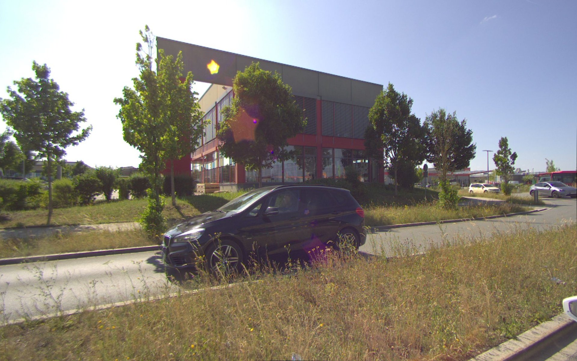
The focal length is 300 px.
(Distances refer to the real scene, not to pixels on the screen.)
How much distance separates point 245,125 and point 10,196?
10773 millimetres

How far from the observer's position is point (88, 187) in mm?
16842

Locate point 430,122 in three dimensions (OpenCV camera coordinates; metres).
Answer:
(14.21, -5.83, 30.04)

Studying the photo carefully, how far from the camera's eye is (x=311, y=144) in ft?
94.5

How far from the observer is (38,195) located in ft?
47.2

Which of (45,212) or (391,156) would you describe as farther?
(391,156)

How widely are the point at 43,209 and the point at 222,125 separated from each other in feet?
29.8

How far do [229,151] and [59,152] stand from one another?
26.3 feet

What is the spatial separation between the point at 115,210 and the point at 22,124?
4.81 meters

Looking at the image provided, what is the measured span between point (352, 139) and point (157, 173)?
2504 cm

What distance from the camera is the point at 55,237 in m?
8.50

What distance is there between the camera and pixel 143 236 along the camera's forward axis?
344 inches

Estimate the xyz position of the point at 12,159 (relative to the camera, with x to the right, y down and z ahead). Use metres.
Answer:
(-29.04, -2.32, 30.83)

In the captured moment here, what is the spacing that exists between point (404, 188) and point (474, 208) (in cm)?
1352

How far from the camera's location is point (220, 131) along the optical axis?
652 inches

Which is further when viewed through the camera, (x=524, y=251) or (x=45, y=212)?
(x=45, y=212)

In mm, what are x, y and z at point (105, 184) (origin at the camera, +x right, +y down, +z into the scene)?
(-11477, 134, 18289)

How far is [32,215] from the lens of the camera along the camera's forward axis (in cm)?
1230

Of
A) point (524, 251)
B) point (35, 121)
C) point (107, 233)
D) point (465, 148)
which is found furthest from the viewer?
point (465, 148)

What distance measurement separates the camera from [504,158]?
30.8 metres

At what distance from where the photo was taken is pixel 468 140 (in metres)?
28.0

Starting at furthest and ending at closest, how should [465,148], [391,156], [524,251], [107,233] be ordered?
[465,148] → [391,156] → [107,233] → [524,251]

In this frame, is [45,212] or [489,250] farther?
[45,212]
